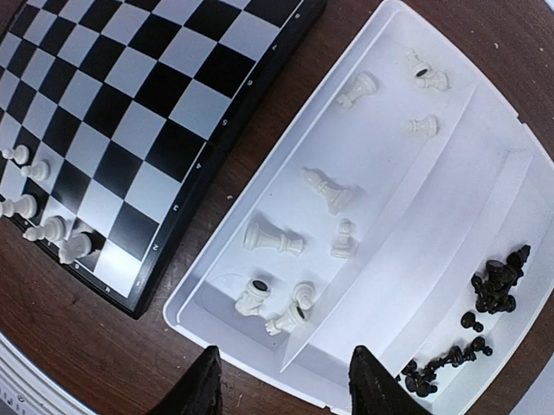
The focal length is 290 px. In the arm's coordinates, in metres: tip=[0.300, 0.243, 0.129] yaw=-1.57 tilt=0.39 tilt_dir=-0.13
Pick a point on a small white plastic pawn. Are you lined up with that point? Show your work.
Small white plastic pawn: at (428, 125)
Going straight down, the gripper lands at: (276, 277)
Offset right in the image ≈ 0.113 m
Offset up in the image ≈ 0.109 m
Image right, in the arm's axes = (cos(yaw), sin(yaw)) = (cos(-1.57), sin(-1.57)) = (0.001, -1.000)
Image up, in the arm's axes = (-sin(yaw), cos(yaw)) = (1.000, 0.001)
Move = offset right × image right + offset up × image up = 0.113 × (0.001, -1.000) + 0.109 × (1.000, 0.001) = (0.109, -0.113) m
Goal = tip + move = (0.300, 0.243) + (0.109, -0.113) = (0.409, 0.130) m
Length of the move = √(0.109² + (-0.113)²) = 0.157 m
Lined up (within 0.02 m)? 0.157 ≥ 0.02, so no
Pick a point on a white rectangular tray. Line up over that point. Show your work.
White rectangular tray: at (447, 202)
Going straight down, the gripper lands at: (276, 277)
Offset right in the image ≈ 0.136 m
Offset up in the image ≈ 0.051 m
Image right, in the arm's axes = (cos(yaw), sin(yaw)) = (cos(-1.57), sin(-1.57)) = (0.001, -1.000)
Image up, in the arm's axes = (-sin(yaw), cos(yaw)) = (1.000, 0.001)
Move = offset right × image right + offset up × image up = 0.136 × (0.001, -1.000) + 0.051 × (1.000, 0.001) = (0.051, -0.136) m
Goal = tip + move = (0.300, 0.243) + (0.051, -0.136) = (0.351, 0.107) m
Length of the move = √(0.051² + (-0.136)²) = 0.145 m
Lined up before the move (within 0.02 m)? 0.145 ≥ 0.02, so no
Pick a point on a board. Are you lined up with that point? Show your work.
Board: at (133, 94)
Going straight down, the gripper lands at: (276, 277)
Offset right in the image ≈ -0.099 m
Offset up in the image ≈ 0.131 m
Image right, in the arm's axes = (cos(yaw), sin(yaw)) = (cos(-1.57), sin(-1.57)) = (0.001, -1.000)
Image up, in the arm's axes = (-sin(yaw), cos(yaw)) = (1.000, 0.001)
Move = offset right × image right + offset up × image up = -0.099 × (0.001, -1.000) + 0.131 × (1.000, 0.001) = (0.131, 0.099) m
Goal = tip + move = (0.300, 0.243) + (0.131, 0.099) = (0.431, 0.342) m
Length of the move = √(0.131² + 0.099²) = 0.164 m
Lined up (within 0.02 m)? 0.164 ≥ 0.02, so no
